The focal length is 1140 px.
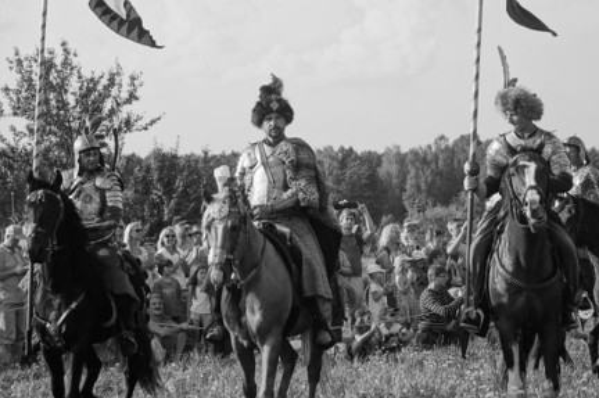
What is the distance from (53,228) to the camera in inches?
438

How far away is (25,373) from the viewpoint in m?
15.3

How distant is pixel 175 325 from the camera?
57.4ft

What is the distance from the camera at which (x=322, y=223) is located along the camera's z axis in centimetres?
1159

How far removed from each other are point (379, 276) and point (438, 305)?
2703 millimetres

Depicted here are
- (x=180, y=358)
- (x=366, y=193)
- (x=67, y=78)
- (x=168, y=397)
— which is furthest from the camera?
(x=366, y=193)

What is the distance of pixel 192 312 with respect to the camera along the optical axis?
1798cm

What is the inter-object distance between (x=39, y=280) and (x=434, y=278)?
686 cm

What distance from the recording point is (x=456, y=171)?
249ft

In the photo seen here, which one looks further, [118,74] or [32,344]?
[118,74]

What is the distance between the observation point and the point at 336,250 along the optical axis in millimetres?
11673

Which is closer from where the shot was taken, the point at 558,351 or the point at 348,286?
the point at 558,351

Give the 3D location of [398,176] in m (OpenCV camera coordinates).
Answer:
(6.51, -1.46, 74.79)

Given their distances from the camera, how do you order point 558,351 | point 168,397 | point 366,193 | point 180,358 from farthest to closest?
1. point 366,193
2. point 180,358
3. point 168,397
4. point 558,351

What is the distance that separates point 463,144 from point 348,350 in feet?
211

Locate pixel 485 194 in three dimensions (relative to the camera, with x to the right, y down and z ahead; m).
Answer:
(1.83, -0.04, 11.15)

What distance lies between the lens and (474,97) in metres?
13.3

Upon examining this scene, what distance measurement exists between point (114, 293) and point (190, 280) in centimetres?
440

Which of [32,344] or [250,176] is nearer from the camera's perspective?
[250,176]

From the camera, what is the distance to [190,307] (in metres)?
18.3

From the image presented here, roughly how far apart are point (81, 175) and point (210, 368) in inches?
146

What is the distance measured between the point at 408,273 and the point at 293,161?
7207 mm

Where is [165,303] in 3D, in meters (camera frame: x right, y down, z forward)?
(-2.08, 1.62, 17.92)
